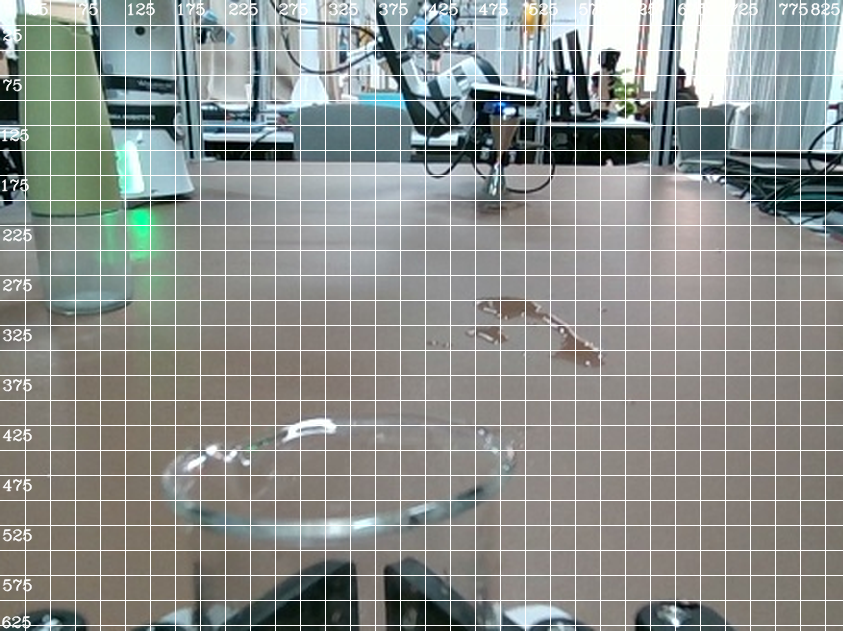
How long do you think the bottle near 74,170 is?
The span of the bottle near 74,170 along its longest direction is 0.233 metres.
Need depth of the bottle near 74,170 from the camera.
The bottle near 74,170 is at a depth of 0.555 metres.
